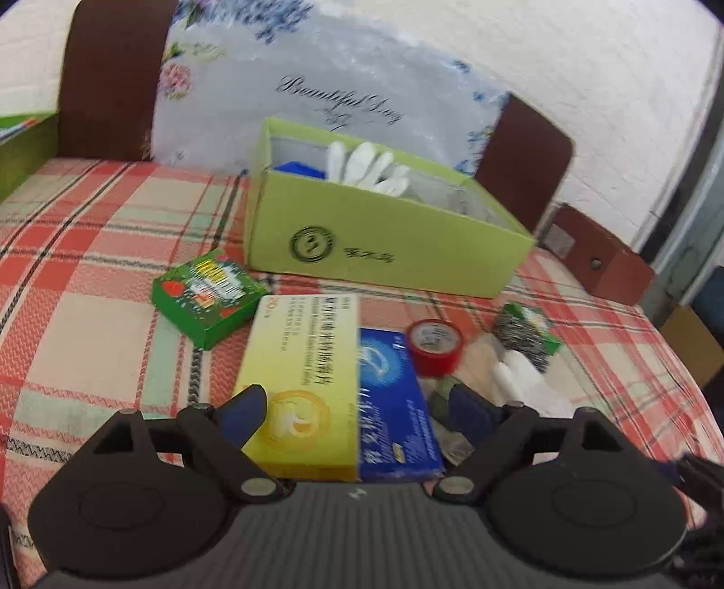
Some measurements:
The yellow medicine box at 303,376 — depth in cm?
approximately 16.6 centimetres
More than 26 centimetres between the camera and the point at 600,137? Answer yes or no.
yes
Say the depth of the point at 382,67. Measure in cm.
approximately 35.1 centimetres
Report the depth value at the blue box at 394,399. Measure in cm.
approximately 19.2 centimetres
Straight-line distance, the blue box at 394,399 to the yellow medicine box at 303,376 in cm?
approximately 5.9 centimetres
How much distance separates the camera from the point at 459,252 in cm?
approximately 29.7 centimetres
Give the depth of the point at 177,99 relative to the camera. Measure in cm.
approximately 31.3 centimetres
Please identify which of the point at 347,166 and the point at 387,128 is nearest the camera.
the point at 347,166
